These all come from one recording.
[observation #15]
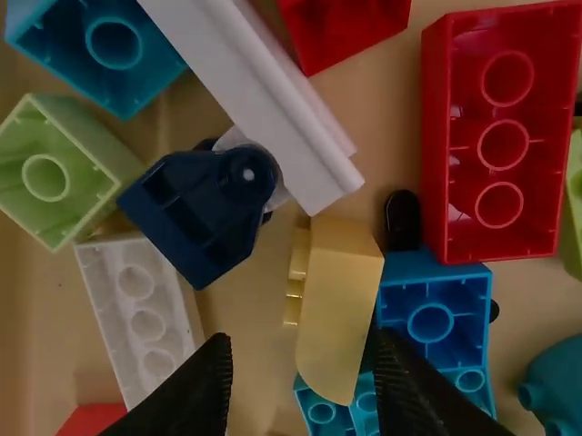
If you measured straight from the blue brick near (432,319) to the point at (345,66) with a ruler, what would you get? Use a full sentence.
As the crow flies, the blue brick near (432,319) to the point at (345,66) is 8.5cm.

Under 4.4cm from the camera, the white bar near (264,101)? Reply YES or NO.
NO

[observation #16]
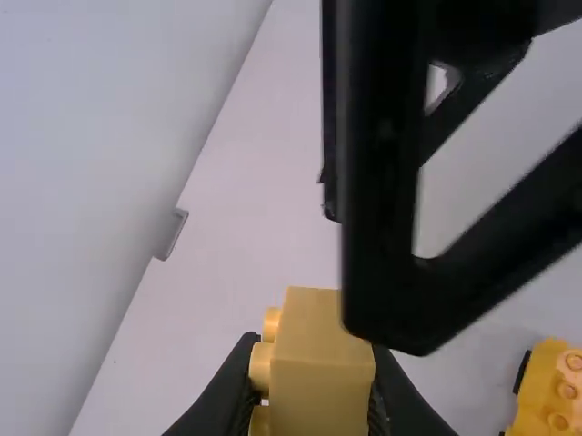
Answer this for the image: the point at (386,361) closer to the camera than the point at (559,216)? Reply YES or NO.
NO

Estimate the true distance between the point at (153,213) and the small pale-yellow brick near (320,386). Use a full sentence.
The segment joining the point at (153,213) and the small pale-yellow brick near (320,386) has a length of 43.5cm.

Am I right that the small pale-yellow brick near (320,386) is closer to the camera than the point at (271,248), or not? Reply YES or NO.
YES

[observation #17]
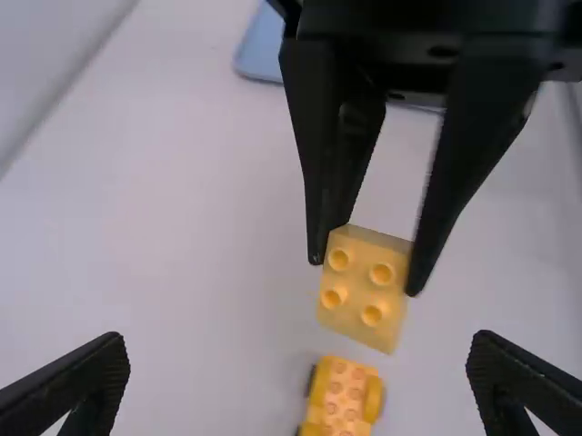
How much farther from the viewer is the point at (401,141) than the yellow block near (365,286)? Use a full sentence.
Subtracting the depth of the yellow block near (365,286) from that of the point at (401,141) gives 32.7cm.

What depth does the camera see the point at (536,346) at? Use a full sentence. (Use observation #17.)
The camera's distance to the point at (536,346) comes out to 33.4cm.

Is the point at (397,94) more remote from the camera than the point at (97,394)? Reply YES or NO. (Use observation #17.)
YES

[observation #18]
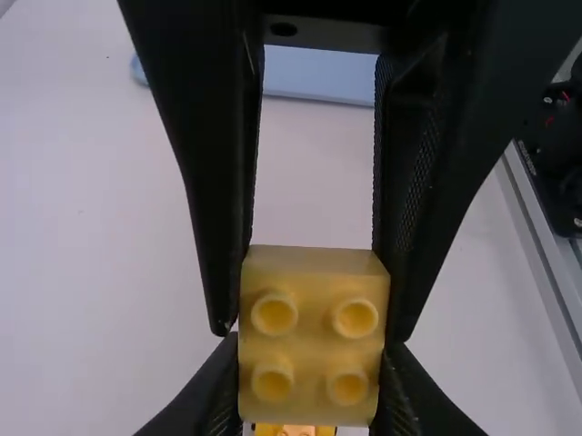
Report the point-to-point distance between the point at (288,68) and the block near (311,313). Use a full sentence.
The distance separating the point at (288,68) and the block near (311,313) is roughly 47.3cm.

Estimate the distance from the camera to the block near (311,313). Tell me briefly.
The depth of the block near (311,313) is 7.5cm.

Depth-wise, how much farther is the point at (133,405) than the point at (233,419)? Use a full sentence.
The additional distance from the camera to the point at (133,405), beyond the point at (233,419), is 18.5cm.

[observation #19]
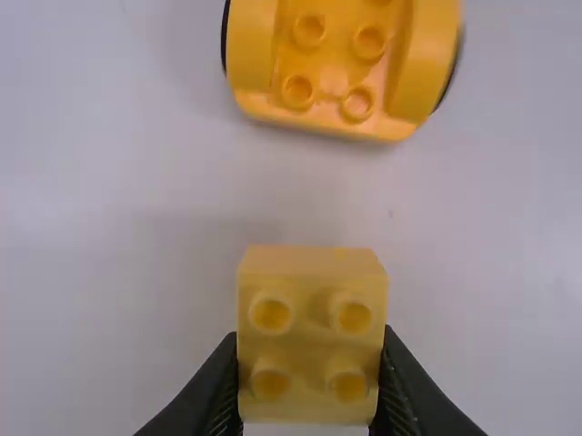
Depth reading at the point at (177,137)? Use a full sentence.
The camera's distance to the point at (177,137) comes out to 11.7cm.

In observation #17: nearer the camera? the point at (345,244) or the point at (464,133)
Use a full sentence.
Measured from the camera, the closer of the point at (345,244) and the point at (464,133) is the point at (464,133).

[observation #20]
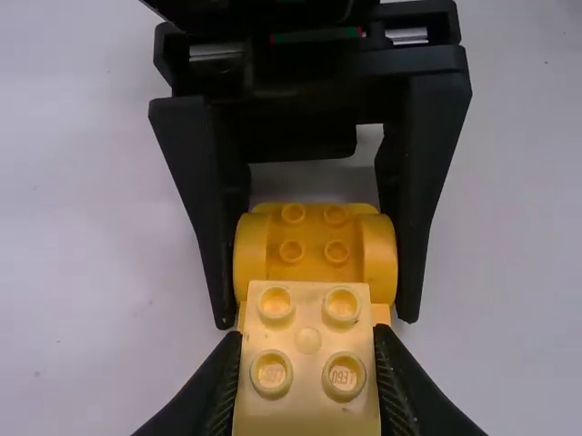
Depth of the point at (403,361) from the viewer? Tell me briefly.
The point at (403,361) sits 7.3cm from the camera.

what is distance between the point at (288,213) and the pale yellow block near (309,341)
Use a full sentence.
The vector from the point at (288,213) to the pale yellow block near (309,341) has a length of 5.5cm.

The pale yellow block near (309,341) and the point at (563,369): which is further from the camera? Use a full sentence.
For the pale yellow block near (309,341) versus the point at (563,369), the deeper object is the point at (563,369).

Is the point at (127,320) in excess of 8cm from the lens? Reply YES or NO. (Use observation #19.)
YES

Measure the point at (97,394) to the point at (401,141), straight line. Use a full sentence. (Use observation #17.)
The direct distance between the point at (97,394) and the point at (401,141) works out to 43.5cm.

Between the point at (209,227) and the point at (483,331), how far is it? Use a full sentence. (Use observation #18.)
distance from the point at (483,331) to the point at (209,227) is roughly 34.0cm

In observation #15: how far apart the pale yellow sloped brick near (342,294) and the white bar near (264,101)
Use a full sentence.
The pale yellow sloped brick near (342,294) and the white bar near (264,101) sit about 5.6cm from each other.

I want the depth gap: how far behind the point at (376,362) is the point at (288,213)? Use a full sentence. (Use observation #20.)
The depth of the point at (288,213) exceeds that of the point at (376,362) by 5.1cm.

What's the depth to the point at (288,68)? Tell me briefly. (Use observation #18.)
The point at (288,68) lies at roughly 48.8cm from the camera.

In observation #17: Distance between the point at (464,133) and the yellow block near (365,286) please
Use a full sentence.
Taking depth into account, the point at (464,133) and the yellow block near (365,286) are 6.0cm apart.

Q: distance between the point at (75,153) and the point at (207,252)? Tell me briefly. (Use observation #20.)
Straight-line distance, the point at (75,153) to the point at (207,252): 12.0cm.

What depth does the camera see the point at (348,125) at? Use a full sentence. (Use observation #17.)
The range from the camera to the point at (348,125) is 13.7cm.

